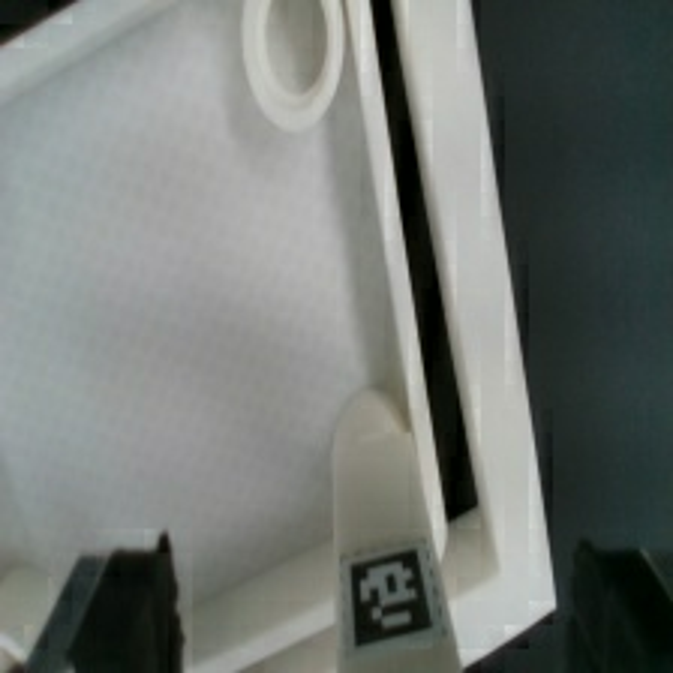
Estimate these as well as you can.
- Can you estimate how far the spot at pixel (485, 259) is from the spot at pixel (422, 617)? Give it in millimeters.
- 77 mm.
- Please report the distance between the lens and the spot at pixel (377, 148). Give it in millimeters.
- 168 mm.
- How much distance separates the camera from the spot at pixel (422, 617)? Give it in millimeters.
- 130 mm.
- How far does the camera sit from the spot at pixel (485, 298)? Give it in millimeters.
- 175 mm.
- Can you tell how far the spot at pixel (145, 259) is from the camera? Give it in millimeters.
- 193 mm.
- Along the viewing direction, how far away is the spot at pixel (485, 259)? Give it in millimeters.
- 171 mm.
